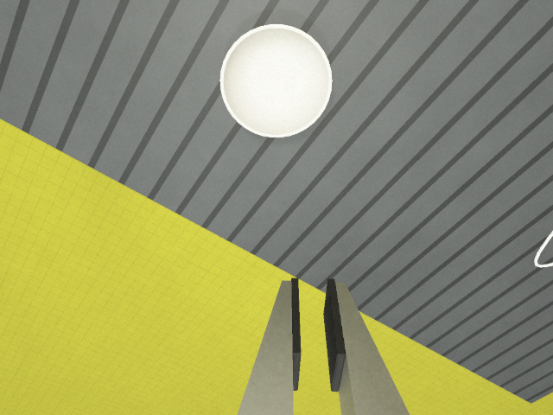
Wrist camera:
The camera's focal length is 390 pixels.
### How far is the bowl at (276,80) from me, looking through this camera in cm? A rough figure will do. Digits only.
40

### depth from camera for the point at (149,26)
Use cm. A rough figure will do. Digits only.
37

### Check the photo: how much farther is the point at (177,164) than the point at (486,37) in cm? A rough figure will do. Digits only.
7

